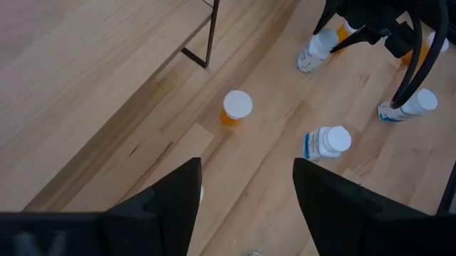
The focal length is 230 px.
**Question:** For someone facing the lens head-on, which arm, right or left, would have to reach across their body to touch the white bottle at x=326, y=141?
**Answer:** right

**Question:** If a scanner moves across this frame left to right, which of the small white-capped medicine bottle at x=422, y=103 or the white bottle at x=326, y=141 gets scanned earlier?
**Answer:** the white bottle

**Question:** If the camera were centred on the white cap at x=238, y=104 and should pan to centre the small white-capped medicine bottle at x=422, y=103, which pan direction would be an error, right or left?
**Answer:** left

